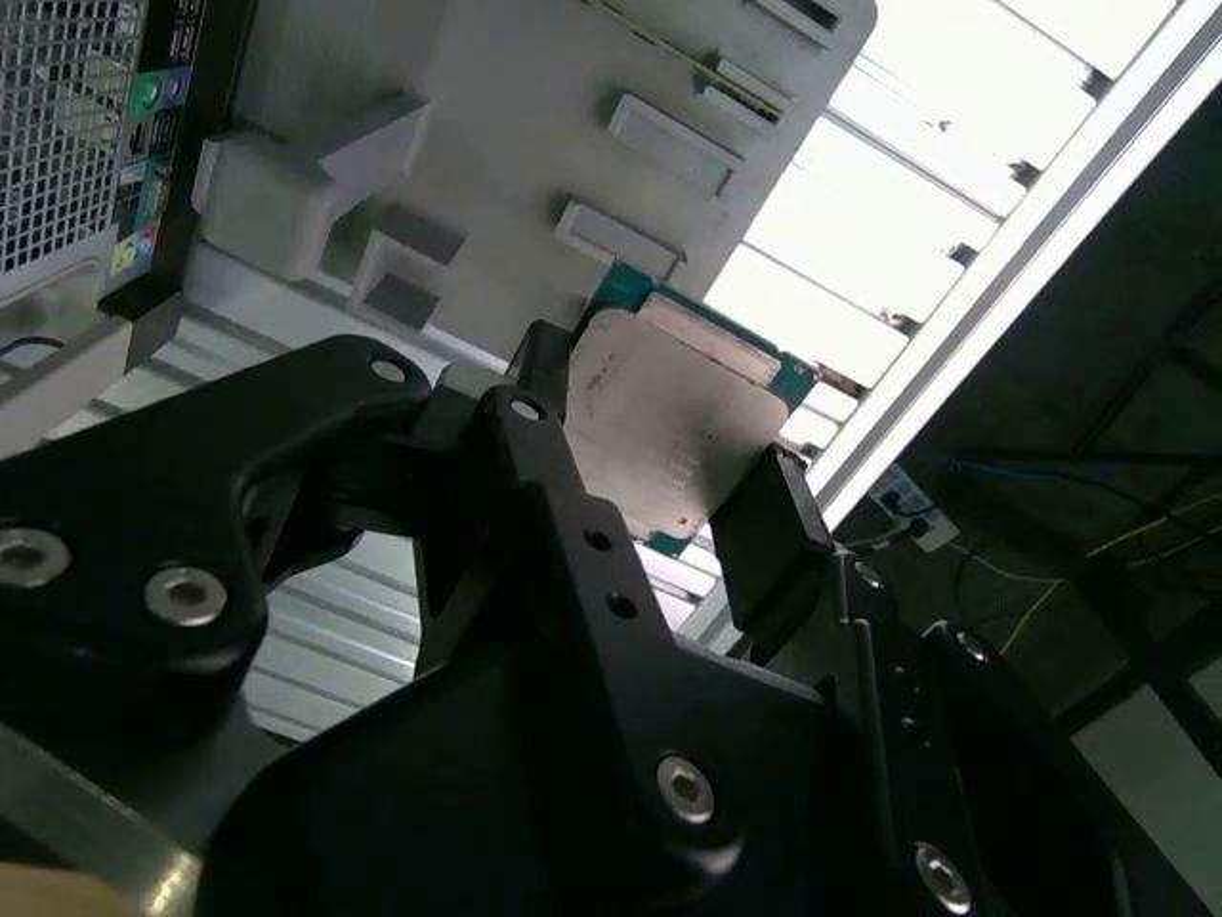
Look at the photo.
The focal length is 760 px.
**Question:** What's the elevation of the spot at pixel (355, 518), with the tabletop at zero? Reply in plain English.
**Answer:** Measured up from the tabletop, the spot at pixel (355, 518) is at 25.4 cm.

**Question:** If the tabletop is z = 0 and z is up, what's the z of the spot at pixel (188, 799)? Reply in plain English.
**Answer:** The spot at pixel (188, 799) is 30.2 cm above the tabletop.

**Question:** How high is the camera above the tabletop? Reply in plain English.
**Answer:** The camera is 33.5 cm above the tabletop.

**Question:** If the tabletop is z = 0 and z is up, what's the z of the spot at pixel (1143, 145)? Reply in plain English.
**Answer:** Measured up from the tabletop, the spot at pixel (1143, 145) is at 0.0 cm.

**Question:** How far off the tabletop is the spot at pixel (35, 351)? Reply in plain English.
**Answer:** The spot at pixel (35, 351) is 8.3 cm above the tabletop.

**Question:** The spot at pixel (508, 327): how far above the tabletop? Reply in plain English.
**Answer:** Measured up from the tabletop, the spot at pixel (508, 327) is at 0.0 cm.

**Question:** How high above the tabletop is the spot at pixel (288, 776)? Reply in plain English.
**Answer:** Relative to the tabletop, the height of the spot at pixel (288, 776) is 30.1 cm.

